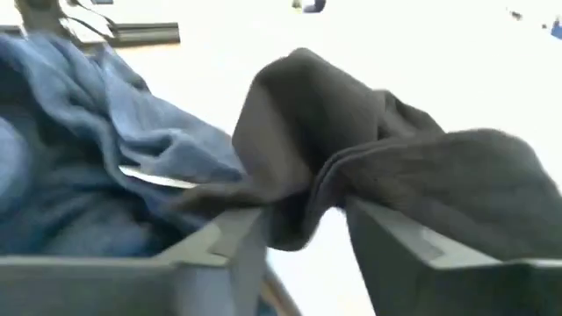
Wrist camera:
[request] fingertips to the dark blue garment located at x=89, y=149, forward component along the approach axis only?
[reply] 0.8 in
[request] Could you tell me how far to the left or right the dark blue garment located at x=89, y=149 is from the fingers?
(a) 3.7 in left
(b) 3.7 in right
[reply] (a)
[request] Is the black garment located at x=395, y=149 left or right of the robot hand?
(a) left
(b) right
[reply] (b)
